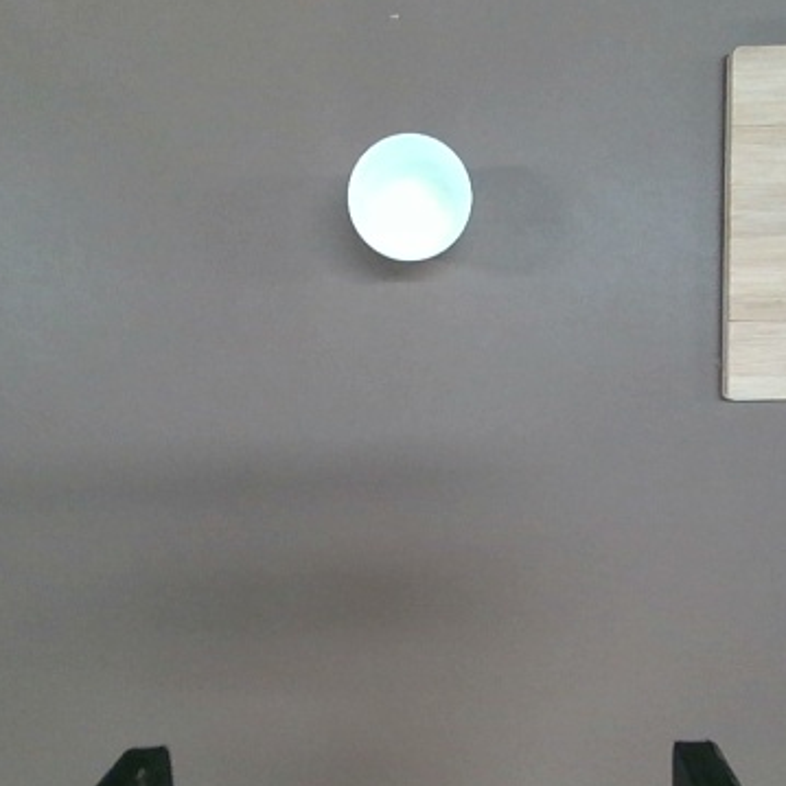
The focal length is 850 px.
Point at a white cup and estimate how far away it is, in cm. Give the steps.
Position in the image: (408, 191)
Opposite edges: (349, 198), (471, 198)
Size in pixels = 471 - 349 = 122 px
Physical size ≈ 7.8 cm
Distance from the camera = focal length × physical size / size in pixels = 850 × 7.8 / 122 = 54.3 cm
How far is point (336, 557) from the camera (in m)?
0.634
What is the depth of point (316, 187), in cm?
60.0
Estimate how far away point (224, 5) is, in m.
0.585
